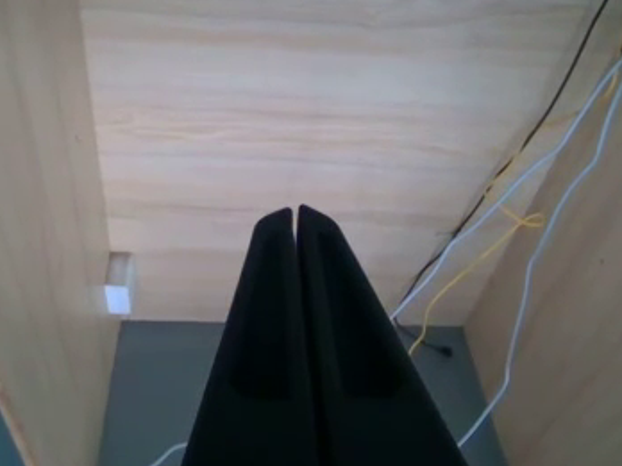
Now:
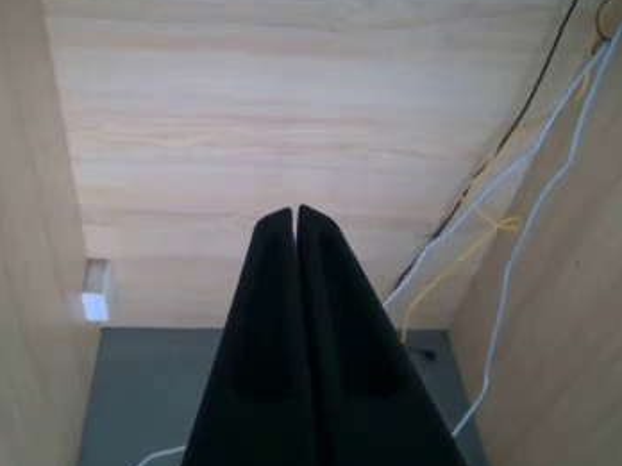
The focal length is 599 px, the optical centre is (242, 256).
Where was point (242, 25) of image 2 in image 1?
[275, 21]
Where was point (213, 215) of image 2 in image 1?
[237, 209]
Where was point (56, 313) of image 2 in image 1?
[82, 305]
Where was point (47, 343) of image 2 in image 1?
[76, 334]
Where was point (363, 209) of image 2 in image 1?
[386, 206]
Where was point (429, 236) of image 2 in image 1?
[451, 233]
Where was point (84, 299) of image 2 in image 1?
[107, 291]
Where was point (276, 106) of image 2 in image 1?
[304, 101]
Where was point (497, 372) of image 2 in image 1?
[515, 368]
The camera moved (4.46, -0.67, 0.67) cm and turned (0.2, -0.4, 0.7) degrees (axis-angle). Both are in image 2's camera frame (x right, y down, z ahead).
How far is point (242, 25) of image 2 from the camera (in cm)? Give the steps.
Same point in image 1: (275, 21)
Lens distortion: small
Corrected for the turn = (275, 21) rotated by (-0.2, 0.4, -0.7) degrees = (276, 23)
Disparity in x = 276 − 242 = 34 px
Pixels from centre = 276 − 242 = 34 px
Depth = (focal length × move right − pixels from centre × move ahead) / disparity = (599 × 4.46 − 34 × 0.67) / 34 = (2671.54 − 22.78) / 34 = 2648.76 / 34 = 77.9 cm
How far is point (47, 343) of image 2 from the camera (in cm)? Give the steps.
Same point in image 1: (76, 334)
Lens distortion: small
Corrected for the turn = (76, 334) rotated by (-0.2, 0.4, -0.7) degrees = (81, 338)
Disparity in x = 81 − 47 = 34 px
Pixels from centre = 81 − 242 = -161 px
Depth = (focal length × move right − pixels from centre × move ahead) / disparity = (599 × 4.46 − (-161) × 0.67) / 34 = (2671.54 − (-107.87)) / 34 = 2779.41 / 34 = 81.7 cm
